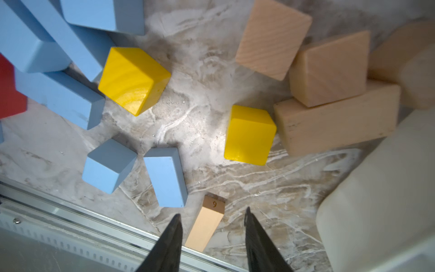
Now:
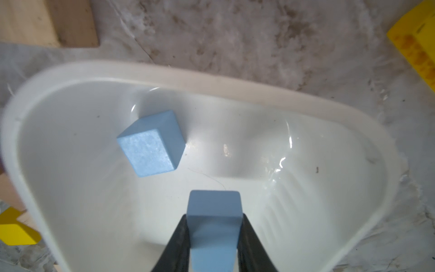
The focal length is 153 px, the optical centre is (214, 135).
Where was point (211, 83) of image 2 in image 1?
moved
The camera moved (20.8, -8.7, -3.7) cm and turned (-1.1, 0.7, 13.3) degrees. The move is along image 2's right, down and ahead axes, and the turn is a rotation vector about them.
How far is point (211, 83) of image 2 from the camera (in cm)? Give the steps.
Match in image 1: it moved, so can't triangulate
Estimated depth ≈ 4.5 cm
